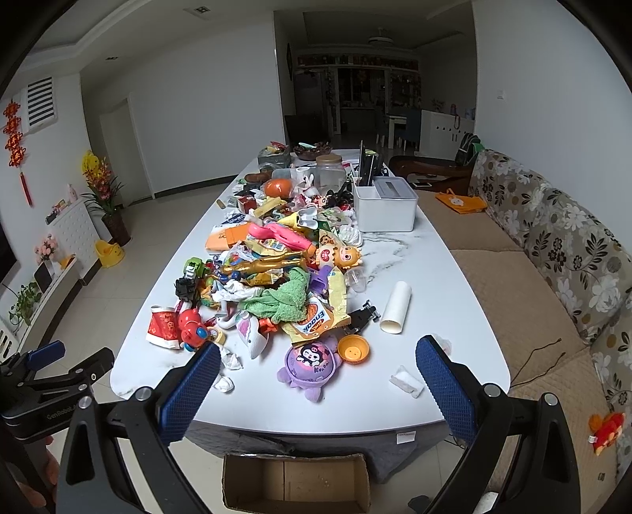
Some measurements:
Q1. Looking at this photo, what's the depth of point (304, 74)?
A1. 3.75m

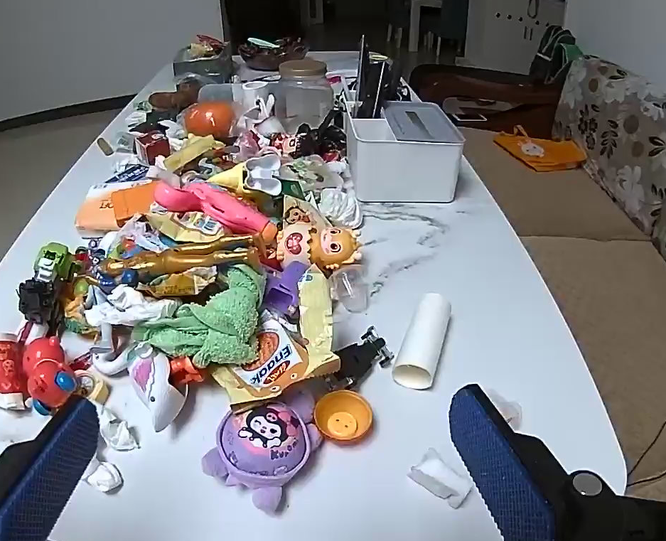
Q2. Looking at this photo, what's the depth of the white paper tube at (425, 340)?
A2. 0.42m

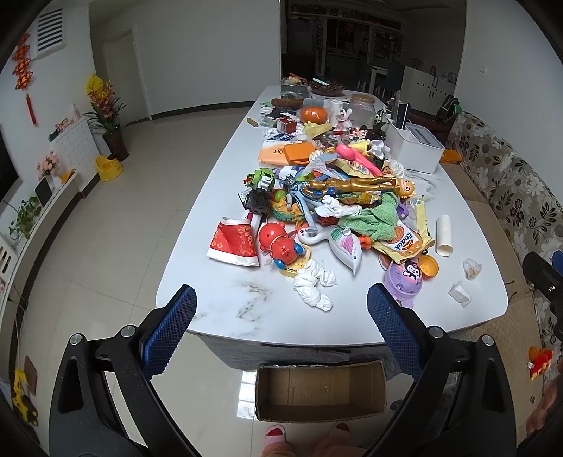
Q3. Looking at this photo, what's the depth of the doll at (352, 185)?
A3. 0.37m

